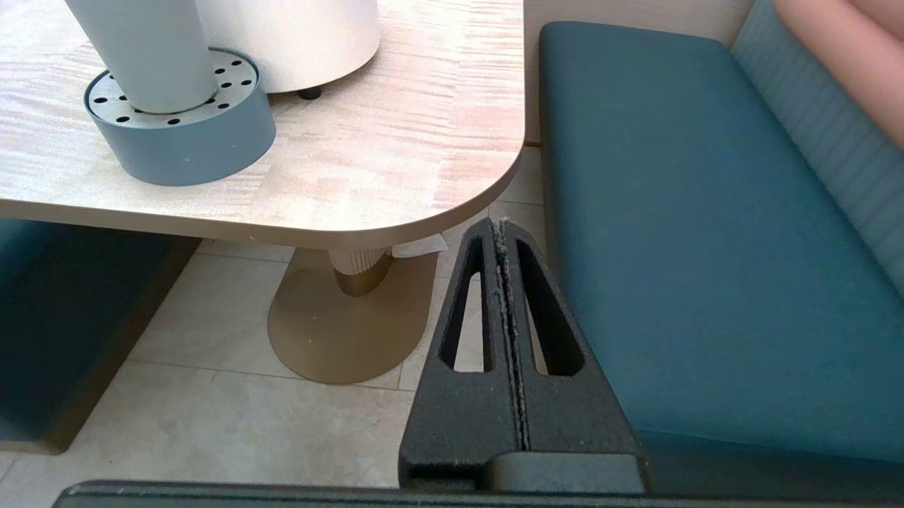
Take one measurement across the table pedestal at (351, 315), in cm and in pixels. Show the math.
True size ≈ 38.3 cm
Endpoints: (270, 308), (425, 322)
Apparent size = √((425 - 270)² + (322 - 308)²) = 156 px
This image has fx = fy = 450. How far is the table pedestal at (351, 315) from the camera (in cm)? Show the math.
Depth = focal length × true size / apparent size = 450 × 38.3 / 156 = 110.5 cm
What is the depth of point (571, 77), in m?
1.042
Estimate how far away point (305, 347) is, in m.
1.042
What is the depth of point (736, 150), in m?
0.859
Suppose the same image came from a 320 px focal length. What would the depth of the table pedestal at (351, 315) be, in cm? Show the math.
Depth = focal length × true size / apparent size = 320 × 38.3 / 156 = 78.6 cm
